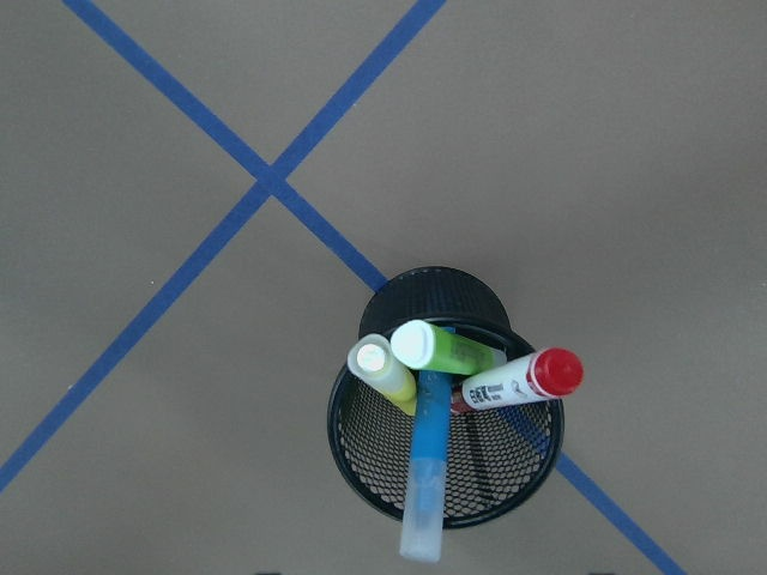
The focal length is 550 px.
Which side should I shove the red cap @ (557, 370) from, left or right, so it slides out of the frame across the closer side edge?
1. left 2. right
1. left
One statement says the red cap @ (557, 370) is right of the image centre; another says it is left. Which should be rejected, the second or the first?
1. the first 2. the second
2. the second
